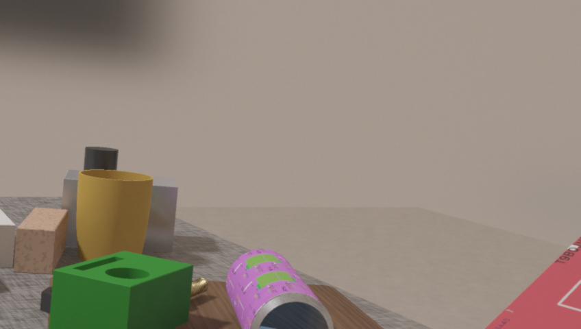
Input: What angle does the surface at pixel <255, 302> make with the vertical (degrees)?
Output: 35
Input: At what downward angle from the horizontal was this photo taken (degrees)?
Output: 6
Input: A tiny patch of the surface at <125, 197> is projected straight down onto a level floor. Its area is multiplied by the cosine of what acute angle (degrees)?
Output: 89
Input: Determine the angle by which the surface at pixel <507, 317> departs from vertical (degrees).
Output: 66
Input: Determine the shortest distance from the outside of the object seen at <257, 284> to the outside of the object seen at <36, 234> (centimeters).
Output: 16.4
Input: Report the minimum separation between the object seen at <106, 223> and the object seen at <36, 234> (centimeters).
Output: 1.0
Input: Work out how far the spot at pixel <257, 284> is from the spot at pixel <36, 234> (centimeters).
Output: 23.9
